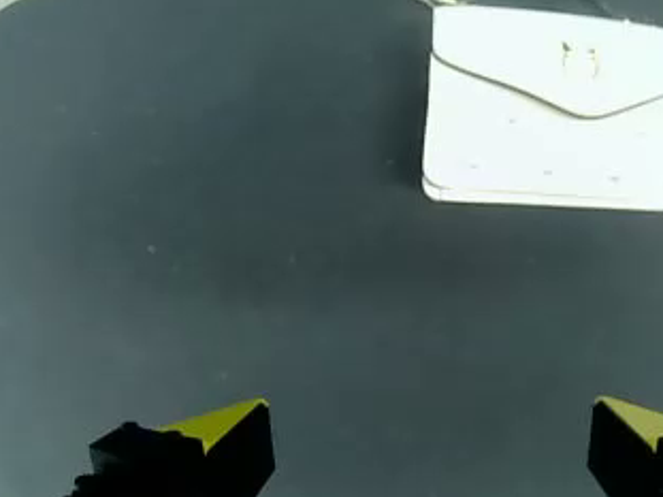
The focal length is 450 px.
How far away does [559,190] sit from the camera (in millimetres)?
243

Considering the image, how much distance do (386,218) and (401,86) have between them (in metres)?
0.101

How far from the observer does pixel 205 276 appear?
1.183 feet

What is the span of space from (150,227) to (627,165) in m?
0.370

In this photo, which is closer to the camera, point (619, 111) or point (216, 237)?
point (619, 111)

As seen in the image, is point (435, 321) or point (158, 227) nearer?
point (435, 321)

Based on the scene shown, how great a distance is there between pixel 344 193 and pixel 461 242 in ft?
0.307

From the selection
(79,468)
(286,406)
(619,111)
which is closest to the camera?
(619,111)

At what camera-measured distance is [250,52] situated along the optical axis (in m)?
0.349

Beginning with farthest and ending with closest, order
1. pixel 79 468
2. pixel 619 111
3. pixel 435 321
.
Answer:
pixel 79 468
pixel 435 321
pixel 619 111

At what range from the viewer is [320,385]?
34.2 centimetres

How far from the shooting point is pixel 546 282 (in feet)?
0.996

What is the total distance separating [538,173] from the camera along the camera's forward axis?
0.245 meters

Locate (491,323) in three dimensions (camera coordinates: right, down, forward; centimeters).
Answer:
(11.6, 5.6, 31.3)

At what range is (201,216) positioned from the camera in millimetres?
360

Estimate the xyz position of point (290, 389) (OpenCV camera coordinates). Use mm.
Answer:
(-35, 111, 348)

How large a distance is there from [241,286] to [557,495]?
313mm

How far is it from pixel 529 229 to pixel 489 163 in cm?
8.4

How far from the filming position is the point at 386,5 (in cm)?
32.4

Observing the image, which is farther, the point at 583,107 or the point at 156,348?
the point at 156,348

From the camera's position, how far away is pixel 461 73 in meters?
0.254

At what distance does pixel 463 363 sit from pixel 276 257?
16.3 centimetres

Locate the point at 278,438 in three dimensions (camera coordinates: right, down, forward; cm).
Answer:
(-5.0, 15.6, 35.2)
